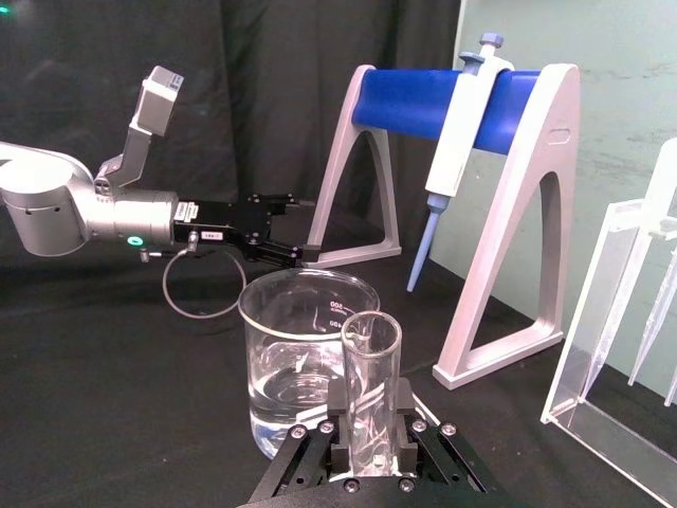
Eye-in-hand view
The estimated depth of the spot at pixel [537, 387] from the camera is 0.387 metres.
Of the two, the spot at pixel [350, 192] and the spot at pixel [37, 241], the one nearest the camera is the spot at pixel [37, 241].
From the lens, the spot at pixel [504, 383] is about 0.392 metres away.
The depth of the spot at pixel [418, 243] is 1.075 metres.
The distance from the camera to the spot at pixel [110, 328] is 0.445 metres.
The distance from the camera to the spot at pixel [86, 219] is 0.392 metres.
